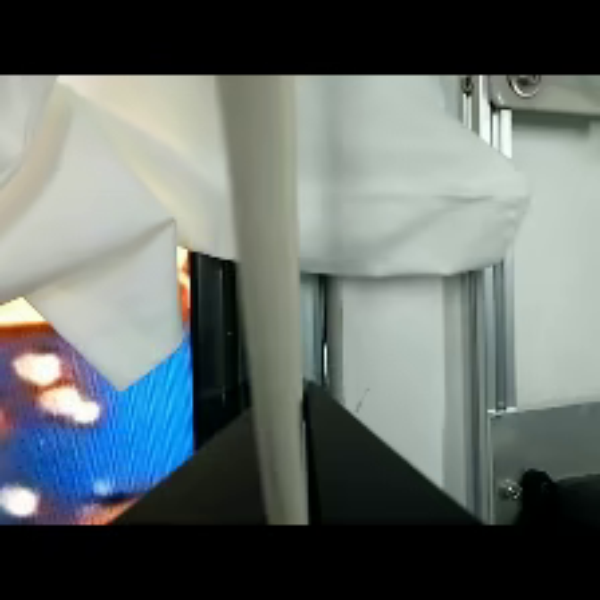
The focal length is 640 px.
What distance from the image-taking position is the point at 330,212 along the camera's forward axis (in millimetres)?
292

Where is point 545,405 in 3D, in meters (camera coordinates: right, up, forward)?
(0.143, -0.052, 0.347)

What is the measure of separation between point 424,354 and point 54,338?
0.179 metres

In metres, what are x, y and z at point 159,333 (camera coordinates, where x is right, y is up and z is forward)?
(-0.053, -0.010, 0.281)

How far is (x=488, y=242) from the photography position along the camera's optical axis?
11.99 inches

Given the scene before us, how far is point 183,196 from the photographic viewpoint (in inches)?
11.15

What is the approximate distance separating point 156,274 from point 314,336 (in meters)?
0.083

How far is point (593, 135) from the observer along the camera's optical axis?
14.26 inches

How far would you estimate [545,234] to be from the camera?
35.3cm

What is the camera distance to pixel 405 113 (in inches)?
11.52

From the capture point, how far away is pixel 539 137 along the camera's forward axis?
0.349 m

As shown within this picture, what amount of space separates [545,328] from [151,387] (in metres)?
0.216

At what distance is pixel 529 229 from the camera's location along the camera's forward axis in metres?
0.349

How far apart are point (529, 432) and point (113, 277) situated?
0.226 m

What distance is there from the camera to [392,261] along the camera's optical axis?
30.1cm

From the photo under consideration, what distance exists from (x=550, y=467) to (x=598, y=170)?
0.169 metres

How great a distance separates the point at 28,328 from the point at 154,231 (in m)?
0.065

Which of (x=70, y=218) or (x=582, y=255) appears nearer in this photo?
(x=70, y=218)

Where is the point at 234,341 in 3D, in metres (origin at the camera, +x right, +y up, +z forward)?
(-0.021, -0.014, 0.300)
